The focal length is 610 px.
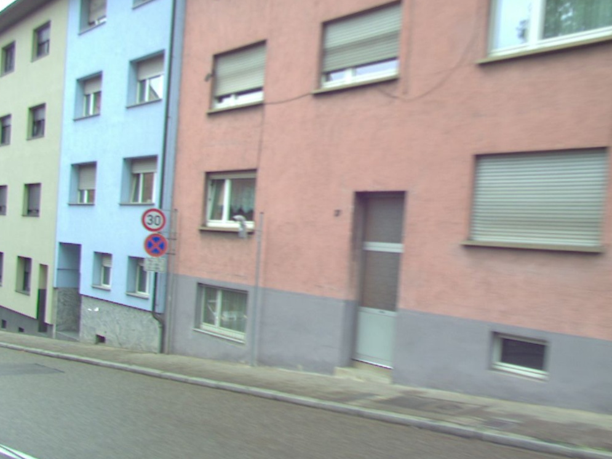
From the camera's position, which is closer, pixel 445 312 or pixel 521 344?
pixel 521 344

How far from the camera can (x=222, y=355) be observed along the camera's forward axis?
559 inches

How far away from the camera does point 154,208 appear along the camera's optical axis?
1601 centimetres

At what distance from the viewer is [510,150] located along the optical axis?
8946 millimetres

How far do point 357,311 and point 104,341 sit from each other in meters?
10.4

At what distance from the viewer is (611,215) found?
7653mm

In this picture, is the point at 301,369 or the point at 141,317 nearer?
the point at 301,369

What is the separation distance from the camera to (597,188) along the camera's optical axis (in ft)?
26.1

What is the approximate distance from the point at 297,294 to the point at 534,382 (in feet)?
17.9

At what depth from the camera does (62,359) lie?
1668cm

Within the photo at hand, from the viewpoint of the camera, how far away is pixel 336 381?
10.9m

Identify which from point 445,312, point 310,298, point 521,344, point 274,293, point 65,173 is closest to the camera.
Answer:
point 521,344

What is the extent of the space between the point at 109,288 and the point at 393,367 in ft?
38.3

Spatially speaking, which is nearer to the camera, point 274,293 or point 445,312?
point 445,312

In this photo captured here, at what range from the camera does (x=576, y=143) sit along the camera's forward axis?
26.7 feet

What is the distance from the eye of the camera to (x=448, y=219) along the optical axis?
31.7 feet

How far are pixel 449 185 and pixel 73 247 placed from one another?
53.8 ft

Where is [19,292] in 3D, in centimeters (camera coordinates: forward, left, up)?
(2501, 1090, -242)

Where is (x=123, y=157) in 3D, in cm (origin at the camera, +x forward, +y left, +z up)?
(1867, 516, 196)

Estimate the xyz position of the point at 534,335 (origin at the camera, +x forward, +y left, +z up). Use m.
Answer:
(8.32, -3.25, -1.45)

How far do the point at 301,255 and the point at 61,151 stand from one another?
43.6 ft

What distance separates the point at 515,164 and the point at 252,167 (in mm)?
6565

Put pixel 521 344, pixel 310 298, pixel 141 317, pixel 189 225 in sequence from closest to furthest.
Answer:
pixel 521 344 < pixel 310 298 < pixel 189 225 < pixel 141 317
